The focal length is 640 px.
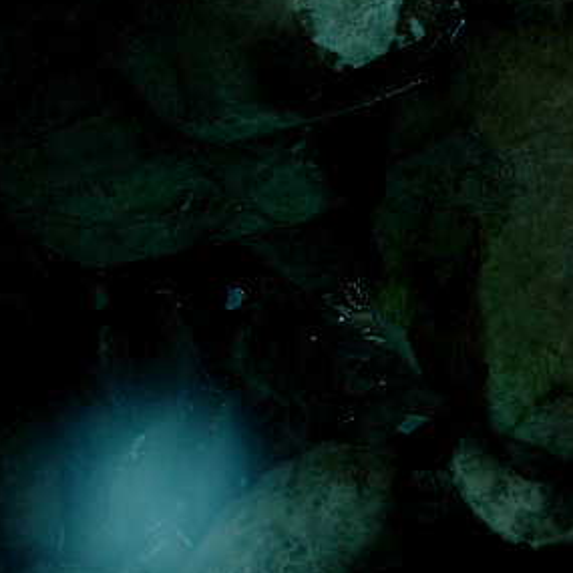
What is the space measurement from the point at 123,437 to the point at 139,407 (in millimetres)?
1225

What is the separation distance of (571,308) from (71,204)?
8.42 meters

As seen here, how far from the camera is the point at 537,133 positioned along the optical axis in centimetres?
845

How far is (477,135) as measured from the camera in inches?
342

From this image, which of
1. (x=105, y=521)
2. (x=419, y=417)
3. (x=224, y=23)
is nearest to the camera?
(x=224, y=23)

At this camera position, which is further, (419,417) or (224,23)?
(419,417)

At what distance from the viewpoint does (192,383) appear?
74.7 feet

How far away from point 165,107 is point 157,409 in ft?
45.7

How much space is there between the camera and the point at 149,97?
10.1 metres

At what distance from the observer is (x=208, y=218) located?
12263mm

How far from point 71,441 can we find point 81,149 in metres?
12.7

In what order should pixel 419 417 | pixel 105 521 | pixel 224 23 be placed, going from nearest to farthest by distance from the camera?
1. pixel 224 23
2. pixel 105 521
3. pixel 419 417

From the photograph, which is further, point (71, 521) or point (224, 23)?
point (71, 521)

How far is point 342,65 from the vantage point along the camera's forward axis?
7810 millimetres

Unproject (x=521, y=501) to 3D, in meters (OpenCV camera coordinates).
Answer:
(3.12, 2.86, 9.67)

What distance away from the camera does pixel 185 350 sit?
2246 centimetres

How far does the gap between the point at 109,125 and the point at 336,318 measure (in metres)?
22.3

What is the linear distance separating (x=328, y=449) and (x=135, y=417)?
939cm

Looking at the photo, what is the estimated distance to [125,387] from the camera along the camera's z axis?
71.0 ft

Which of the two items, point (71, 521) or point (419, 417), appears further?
point (419, 417)

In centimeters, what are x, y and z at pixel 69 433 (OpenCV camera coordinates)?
(-715, 469, 2082)

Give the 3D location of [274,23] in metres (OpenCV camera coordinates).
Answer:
(-0.17, -3.27, 7.67)

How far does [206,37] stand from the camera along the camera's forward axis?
8612 millimetres
